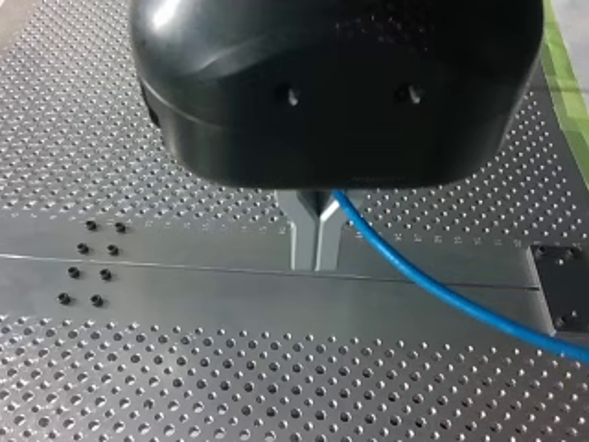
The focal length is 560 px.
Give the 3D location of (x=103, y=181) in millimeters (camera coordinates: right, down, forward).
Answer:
(-211, -44, 613)

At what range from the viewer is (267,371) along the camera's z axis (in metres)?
0.472

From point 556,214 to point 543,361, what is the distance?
18.3cm

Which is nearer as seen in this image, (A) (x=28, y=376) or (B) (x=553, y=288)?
(A) (x=28, y=376)

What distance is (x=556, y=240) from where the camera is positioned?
0.585 m

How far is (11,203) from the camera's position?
585mm

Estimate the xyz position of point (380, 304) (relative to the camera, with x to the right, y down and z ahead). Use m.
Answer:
(0.080, 0.078, 0.523)

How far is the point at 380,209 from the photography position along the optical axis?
60.3 centimetres

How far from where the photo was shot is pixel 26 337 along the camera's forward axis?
0.481 metres

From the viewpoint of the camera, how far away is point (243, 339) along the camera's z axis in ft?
1.611

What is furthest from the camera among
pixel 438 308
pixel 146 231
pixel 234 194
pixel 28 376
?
pixel 234 194

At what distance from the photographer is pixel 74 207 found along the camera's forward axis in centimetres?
58.7

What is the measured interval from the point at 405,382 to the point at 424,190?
23.3 cm

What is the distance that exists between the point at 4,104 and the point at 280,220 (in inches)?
15.46

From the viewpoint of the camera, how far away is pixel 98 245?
55.3 cm

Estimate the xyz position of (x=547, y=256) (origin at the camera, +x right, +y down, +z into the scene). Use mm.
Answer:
(249, 36, 564)

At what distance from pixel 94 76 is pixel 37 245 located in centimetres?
28.9

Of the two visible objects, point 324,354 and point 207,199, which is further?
point 207,199

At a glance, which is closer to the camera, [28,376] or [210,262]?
[28,376]

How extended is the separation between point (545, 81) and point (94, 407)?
68.2cm

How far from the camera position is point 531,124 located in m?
0.708

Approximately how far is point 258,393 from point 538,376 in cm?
23.9

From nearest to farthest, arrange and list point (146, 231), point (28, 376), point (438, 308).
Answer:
1. point (28, 376)
2. point (438, 308)
3. point (146, 231)
